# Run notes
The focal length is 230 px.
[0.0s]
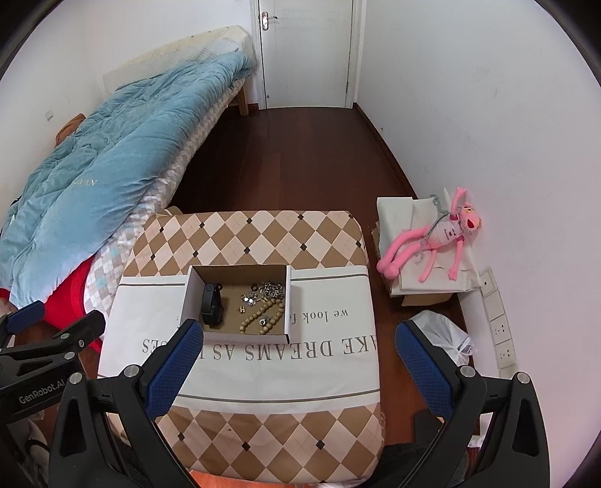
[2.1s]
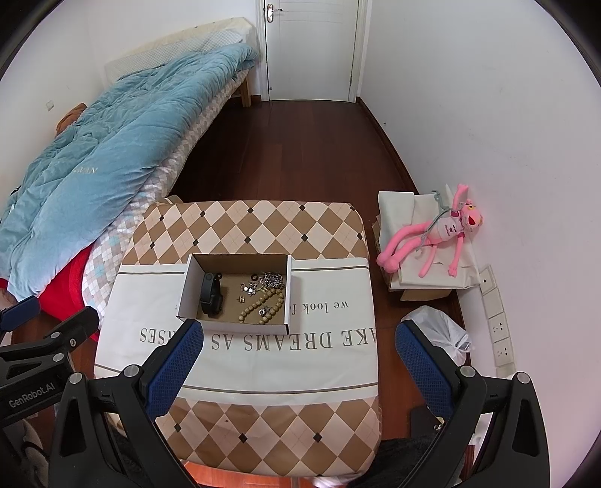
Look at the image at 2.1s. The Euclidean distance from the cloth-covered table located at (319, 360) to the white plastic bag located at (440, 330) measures 55 cm.
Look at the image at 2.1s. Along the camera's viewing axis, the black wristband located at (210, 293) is 37 cm out.
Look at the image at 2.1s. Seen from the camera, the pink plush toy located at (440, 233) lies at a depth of 73 cm.
